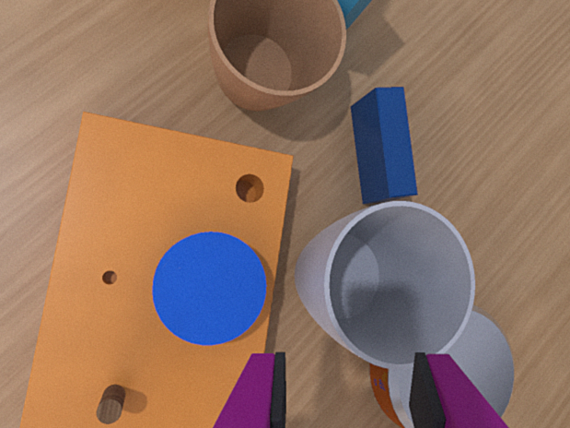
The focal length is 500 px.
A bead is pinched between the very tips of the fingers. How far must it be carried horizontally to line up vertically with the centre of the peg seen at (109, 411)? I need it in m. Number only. 0.074
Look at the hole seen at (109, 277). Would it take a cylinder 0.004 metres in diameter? Yes
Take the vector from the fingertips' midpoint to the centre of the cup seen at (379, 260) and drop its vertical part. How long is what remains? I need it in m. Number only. 0.064
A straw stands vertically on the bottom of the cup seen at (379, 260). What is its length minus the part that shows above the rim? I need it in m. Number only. 0.080
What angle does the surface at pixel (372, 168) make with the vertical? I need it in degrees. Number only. 0
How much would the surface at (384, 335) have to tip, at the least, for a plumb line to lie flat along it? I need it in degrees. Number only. 7
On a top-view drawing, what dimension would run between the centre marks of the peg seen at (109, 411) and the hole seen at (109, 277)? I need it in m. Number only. 0.057
